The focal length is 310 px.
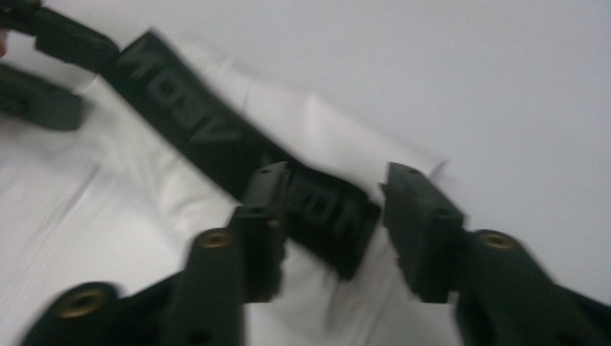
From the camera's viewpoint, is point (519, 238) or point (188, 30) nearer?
point (519, 238)

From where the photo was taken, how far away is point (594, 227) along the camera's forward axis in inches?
5.76

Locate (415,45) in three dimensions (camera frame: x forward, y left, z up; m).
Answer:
(0.219, -0.077, 0.089)

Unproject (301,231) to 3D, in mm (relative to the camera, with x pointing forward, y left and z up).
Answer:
(130, 1, -24)

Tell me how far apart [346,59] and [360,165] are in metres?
0.085

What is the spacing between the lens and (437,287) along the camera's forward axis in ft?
0.229

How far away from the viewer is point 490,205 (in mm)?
156

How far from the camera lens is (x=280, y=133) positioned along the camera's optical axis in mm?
187

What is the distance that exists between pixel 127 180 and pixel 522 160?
0.223m

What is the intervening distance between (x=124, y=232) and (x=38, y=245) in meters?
0.050

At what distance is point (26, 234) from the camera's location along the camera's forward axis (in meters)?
0.178

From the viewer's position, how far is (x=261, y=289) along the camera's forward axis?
0.071 m

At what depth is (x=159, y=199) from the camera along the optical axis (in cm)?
17.5

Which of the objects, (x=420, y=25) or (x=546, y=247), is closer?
(x=546, y=247)

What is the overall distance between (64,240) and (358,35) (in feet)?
0.748

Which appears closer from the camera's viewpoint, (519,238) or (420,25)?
(519,238)

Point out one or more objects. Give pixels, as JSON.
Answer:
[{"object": "lettered band", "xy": [188, 117]}]

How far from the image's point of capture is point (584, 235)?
14.5 cm
